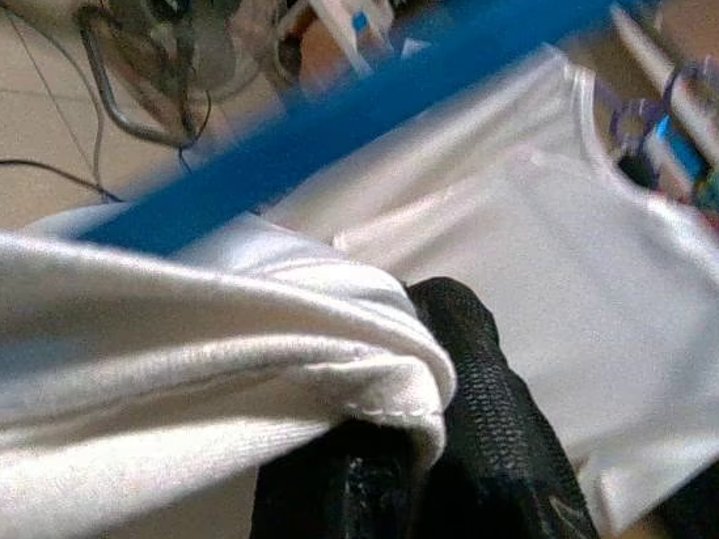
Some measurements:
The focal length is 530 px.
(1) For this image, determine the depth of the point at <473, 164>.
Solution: It's about 596 millimeters away.
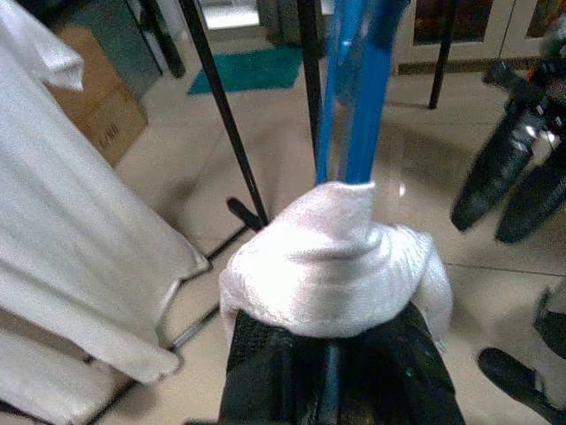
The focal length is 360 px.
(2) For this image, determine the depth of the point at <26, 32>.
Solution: It's about 521 millimeters away.
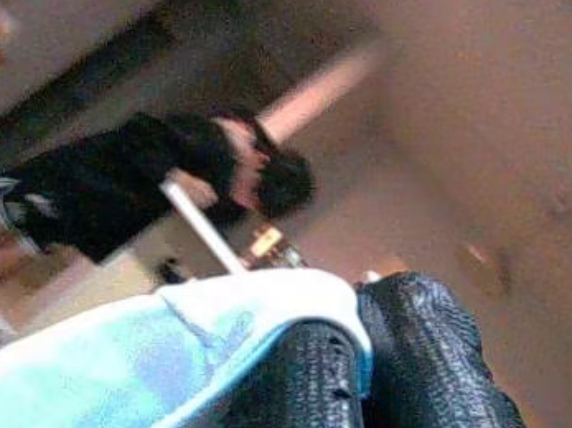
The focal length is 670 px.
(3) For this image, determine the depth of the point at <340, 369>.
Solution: It's about 70 millimeters away.
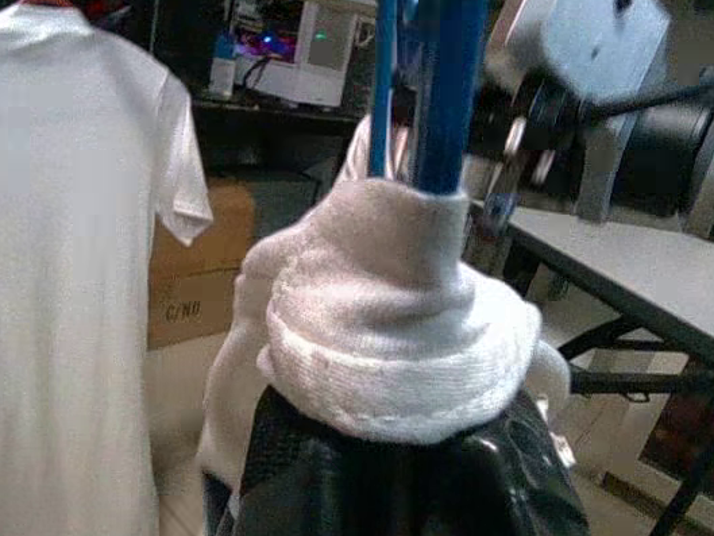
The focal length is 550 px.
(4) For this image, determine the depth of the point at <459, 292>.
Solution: It's about 63 millimeters away.
